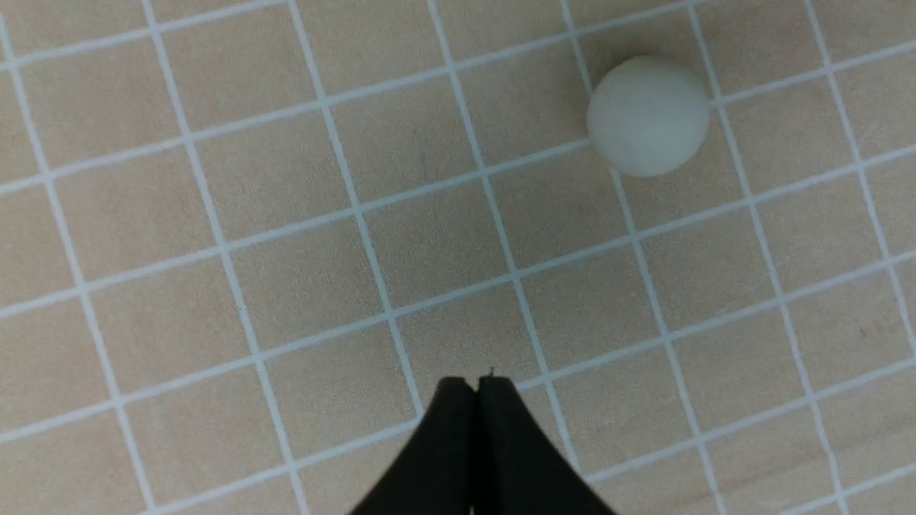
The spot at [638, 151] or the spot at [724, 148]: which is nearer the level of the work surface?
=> the spot at [724, 148]
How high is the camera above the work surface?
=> 9.1 inches
